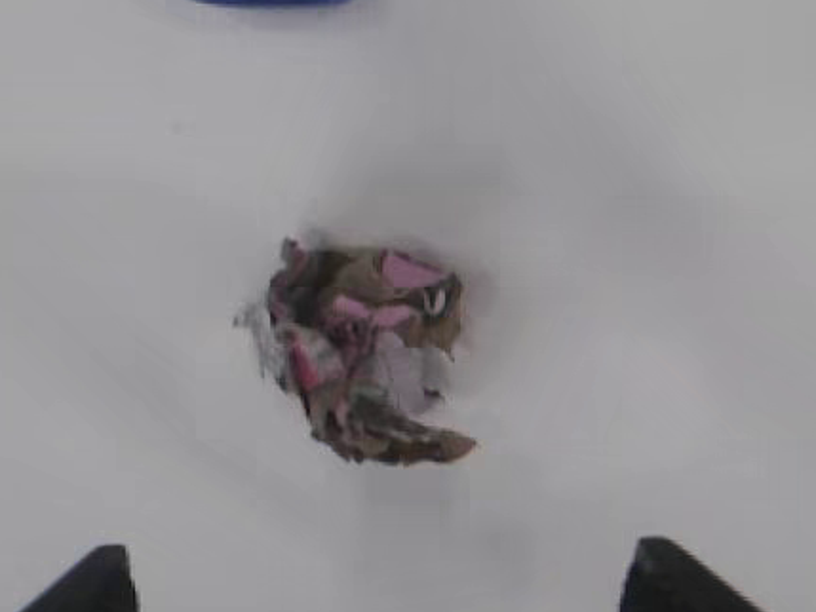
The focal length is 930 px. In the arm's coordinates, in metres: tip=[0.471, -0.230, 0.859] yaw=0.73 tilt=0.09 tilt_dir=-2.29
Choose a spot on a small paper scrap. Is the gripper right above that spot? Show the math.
Small paper scrap: at (347, 324)
Going straight down, the gripper lands at: (392, 408)
Error right in the image ≈ -0.009 m
Error up in the image ≈ 0.013 m
Image right, in the arm's axes = (cos(yaw), sin(yaw)) = (cos(0.73), sin(0.73)) = (0.745, 0.667)
Image up, in the arm's axes = (-sin(yaw), cos(yaw)) = (-0.667, 0.745)
Move = error right · image right + error up · image up = -0.009 · (0.745, 0.667) + 0.013 · (-0.667, 0.745) = (-0.015, 0.004) m
New position = tip + move = (0.471, -0.230) + (-0.015, 0.004) = (0.456, -0.226) m
Distance to move = √((-0.015)² + 0.004²) = 0.016 m
Lined up (within 0.02 m)? 0.016 < 0.02, so yes
